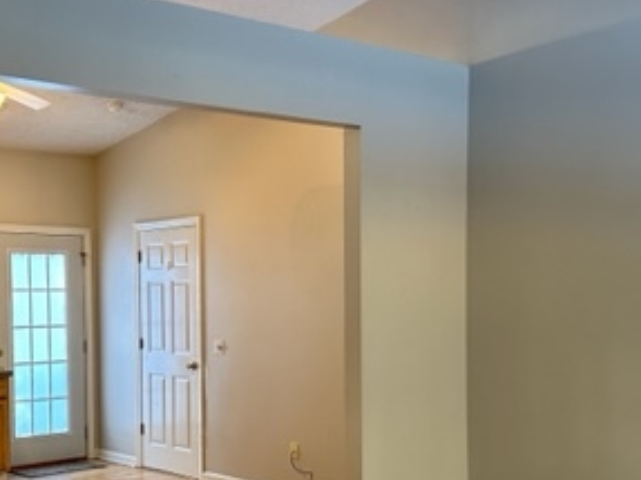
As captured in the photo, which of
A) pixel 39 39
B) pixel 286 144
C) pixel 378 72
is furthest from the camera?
pixel 286 144

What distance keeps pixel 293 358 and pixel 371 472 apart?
178cm

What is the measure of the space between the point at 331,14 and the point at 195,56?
2.43 m

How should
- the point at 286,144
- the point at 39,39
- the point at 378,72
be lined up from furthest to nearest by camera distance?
1. the point at 286,144
2. the point at 378,72
3. the point at 39,39

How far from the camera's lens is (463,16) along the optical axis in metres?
5.76

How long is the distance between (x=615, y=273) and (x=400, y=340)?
117 cm

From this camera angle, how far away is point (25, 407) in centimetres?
788

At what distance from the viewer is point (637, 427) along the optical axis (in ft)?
15.9

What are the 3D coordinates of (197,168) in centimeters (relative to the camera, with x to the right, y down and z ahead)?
(-101, -57, 750)

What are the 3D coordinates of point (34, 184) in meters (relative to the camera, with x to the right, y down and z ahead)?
(-2.57, -0.50, 8.11)

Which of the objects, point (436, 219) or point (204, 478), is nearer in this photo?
point (436, 219)

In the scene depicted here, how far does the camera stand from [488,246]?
551 cm

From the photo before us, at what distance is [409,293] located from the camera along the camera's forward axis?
207 inches

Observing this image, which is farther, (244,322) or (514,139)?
(244,322)

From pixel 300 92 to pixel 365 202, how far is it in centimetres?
73

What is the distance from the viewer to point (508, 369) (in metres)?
5.37

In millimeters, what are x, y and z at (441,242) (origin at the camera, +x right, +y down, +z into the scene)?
(694, 24, 5462)

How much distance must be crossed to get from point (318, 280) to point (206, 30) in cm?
256

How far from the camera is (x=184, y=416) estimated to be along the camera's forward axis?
752 centimetres

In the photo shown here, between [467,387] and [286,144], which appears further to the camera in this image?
[286,144]

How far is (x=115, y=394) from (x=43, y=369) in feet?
2.28

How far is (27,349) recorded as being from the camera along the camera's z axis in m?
7.95

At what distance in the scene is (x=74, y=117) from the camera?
747 centimetres
